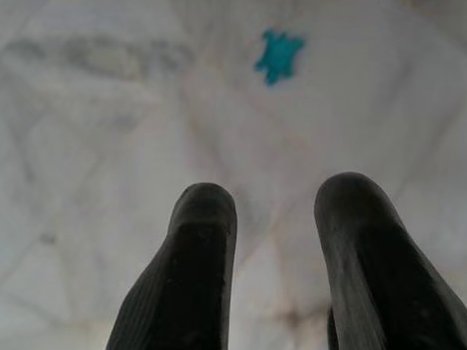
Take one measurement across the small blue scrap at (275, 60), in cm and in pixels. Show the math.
True size ≈ 9.3 cm
Edge pixels: (268, 84), (285, 33)
Size in the image = √((285 − 268)² + (84 − 33)²) = 54 px
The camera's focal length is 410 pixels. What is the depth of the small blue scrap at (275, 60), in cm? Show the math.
Distance from the camera = focal length × true size / size in the image = 410 × 9.3 / 54 = 70.6 cm
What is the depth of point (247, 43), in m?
0.70
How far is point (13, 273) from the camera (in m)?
0.79
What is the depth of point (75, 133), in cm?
78.4
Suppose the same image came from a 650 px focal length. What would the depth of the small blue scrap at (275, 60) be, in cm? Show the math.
Distance from the camera = focal length × true size / size in the image = 650 × 9.3 / 54 = 111.9 cm
